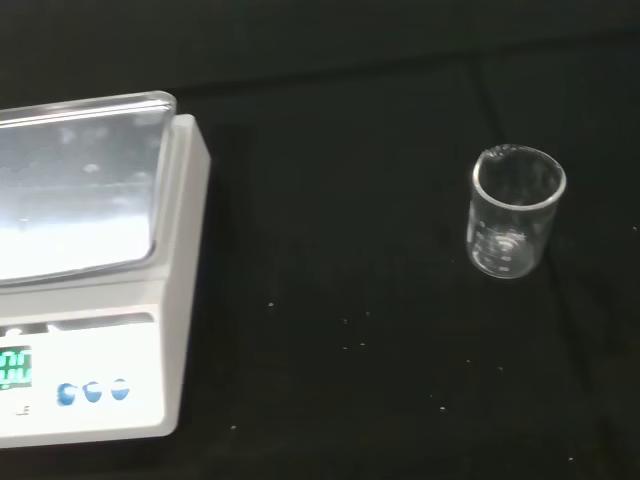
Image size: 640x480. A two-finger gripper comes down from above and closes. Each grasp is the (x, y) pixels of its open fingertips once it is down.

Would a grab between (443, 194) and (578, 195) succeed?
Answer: Yes

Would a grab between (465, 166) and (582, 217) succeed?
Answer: Yes

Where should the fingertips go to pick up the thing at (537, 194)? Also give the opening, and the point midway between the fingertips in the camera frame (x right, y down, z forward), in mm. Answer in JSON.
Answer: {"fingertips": [[452, 193], [574, 213]], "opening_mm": 76, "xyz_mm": [122, -24, 395]}

